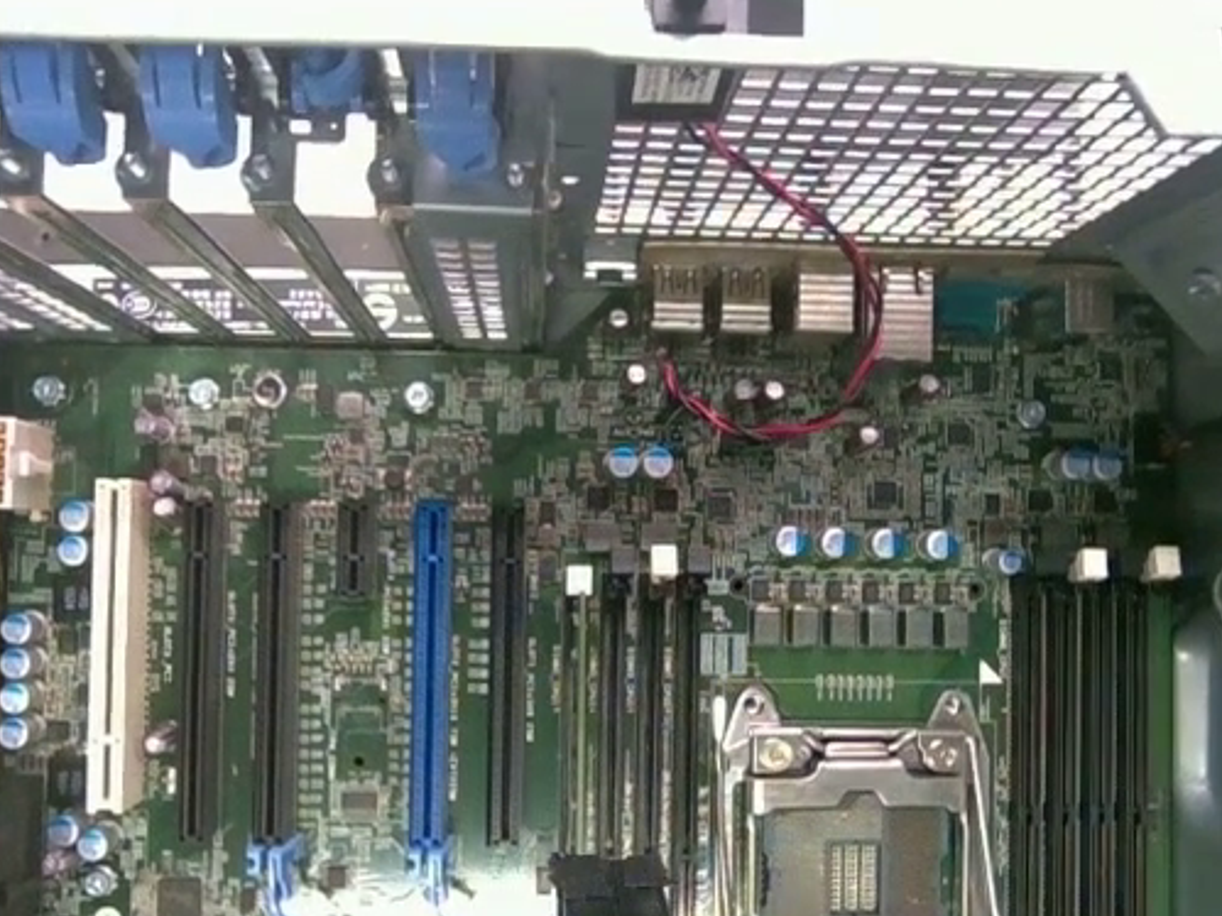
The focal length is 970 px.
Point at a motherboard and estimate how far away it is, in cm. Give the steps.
Location: (395, 628)
Opposite edges: (18, 723), (1017, 652)
Span in pixels = √((1017 - 18)² + (723 - 652)²) = 1002 px
Real span ≈ 27.7 cm
Distance = focal length · real span / span in pixels = 970 · 27.7 / 1002 = 26.8 cm
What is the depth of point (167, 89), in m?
0.146
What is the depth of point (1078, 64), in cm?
12.1
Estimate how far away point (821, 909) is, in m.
0.267
